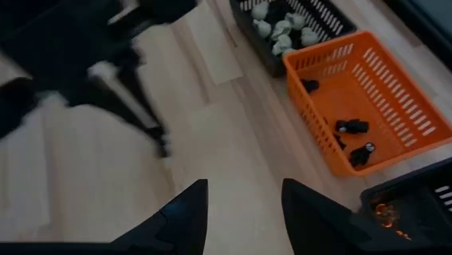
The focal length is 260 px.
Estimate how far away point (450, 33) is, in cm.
34.3
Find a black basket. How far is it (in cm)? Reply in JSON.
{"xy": [331, 24], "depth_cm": 33.7}
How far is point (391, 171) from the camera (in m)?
0.290
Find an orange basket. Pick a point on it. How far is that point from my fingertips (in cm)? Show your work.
Where the fingertips would meet: pixel (243, 190), depth ≈ 10.9 cm
Orange basket: pixel (368, 91), depth ≈ 32.0 cm
Forward = object depth - fingertip depth = 32.0 - 10.9 = 21.1 cm
Right of the fingertips ≈ 17.6 cm
Down from the fingertips ≈ -8.6 cm
Distance = sqrt(forward^2 + right^2 + down^2) = sqrt(21.1^2 + 17.6^2 + (-8.6)^2) = 28.8 cm
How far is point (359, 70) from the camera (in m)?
0.326
